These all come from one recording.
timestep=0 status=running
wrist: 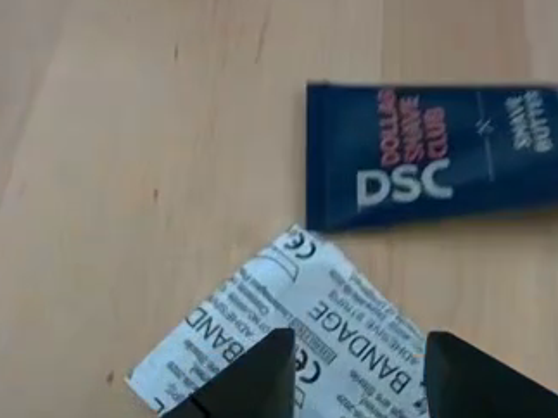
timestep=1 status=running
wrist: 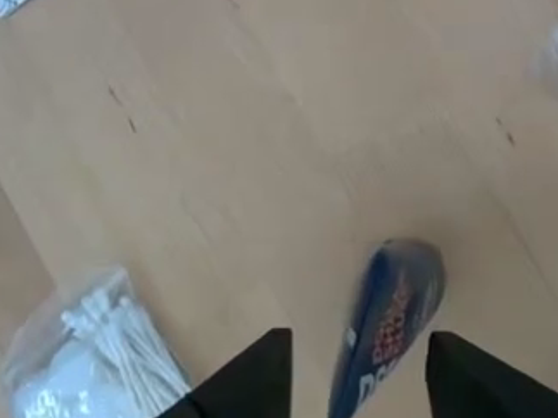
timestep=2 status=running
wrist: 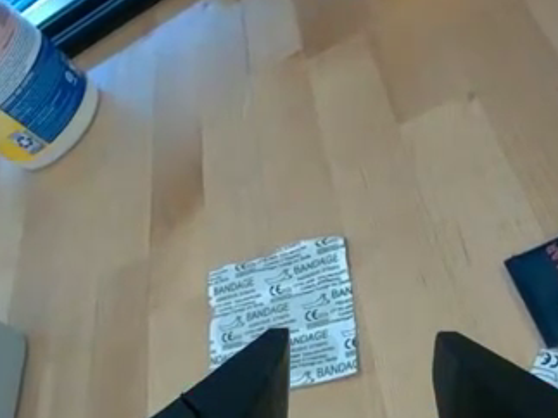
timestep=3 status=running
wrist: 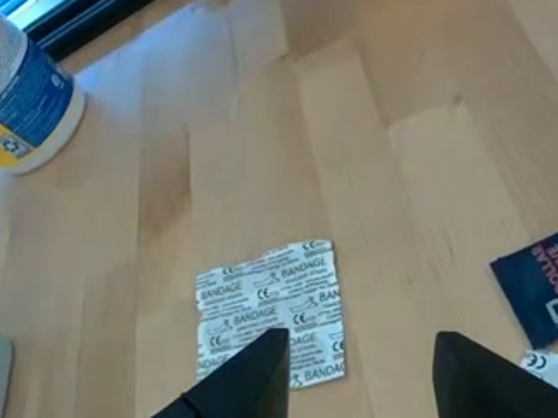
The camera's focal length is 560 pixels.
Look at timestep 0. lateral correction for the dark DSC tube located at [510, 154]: Right by 4 centimetres.
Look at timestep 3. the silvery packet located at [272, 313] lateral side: Left.
